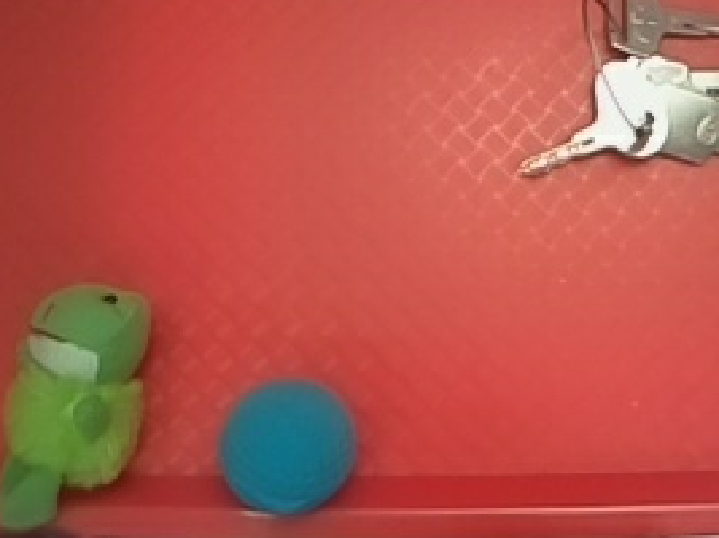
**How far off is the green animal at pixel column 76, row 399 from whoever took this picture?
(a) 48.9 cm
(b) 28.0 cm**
(b)

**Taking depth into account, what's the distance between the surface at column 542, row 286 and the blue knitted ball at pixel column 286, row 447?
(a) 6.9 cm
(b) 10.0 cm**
(b)

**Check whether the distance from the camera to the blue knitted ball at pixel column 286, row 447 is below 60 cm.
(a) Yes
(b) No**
(a)

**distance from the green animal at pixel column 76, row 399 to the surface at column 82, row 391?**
0.3 cm

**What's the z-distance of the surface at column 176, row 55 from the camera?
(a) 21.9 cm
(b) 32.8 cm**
(b)

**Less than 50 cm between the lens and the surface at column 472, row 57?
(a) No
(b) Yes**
(b)

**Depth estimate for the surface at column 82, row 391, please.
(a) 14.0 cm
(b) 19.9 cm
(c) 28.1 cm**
(c)

